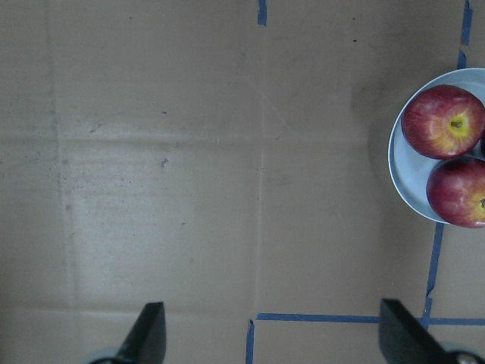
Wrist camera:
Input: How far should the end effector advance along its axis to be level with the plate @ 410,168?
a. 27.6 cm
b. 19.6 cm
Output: a.
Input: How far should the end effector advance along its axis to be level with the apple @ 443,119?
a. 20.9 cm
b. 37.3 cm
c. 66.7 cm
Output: a.
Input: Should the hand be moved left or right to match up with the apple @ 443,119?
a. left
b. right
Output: b.
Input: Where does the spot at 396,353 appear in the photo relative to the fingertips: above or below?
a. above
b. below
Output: b.
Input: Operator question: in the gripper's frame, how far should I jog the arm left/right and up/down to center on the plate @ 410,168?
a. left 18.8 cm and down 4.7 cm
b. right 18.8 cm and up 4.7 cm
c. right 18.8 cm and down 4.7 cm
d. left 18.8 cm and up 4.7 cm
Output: b.
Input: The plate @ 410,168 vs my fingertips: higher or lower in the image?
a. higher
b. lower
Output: a.
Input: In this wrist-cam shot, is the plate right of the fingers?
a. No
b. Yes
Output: b.
